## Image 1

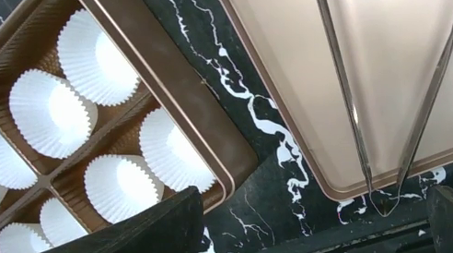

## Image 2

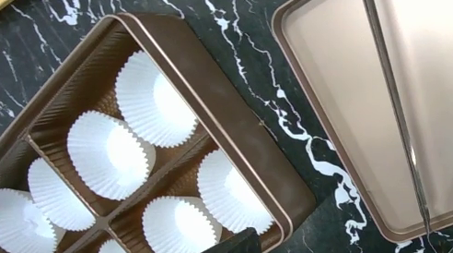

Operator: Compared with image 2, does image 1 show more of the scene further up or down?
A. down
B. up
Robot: A
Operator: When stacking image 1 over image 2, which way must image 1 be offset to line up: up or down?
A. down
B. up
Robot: A
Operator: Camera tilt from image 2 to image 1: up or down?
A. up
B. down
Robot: B
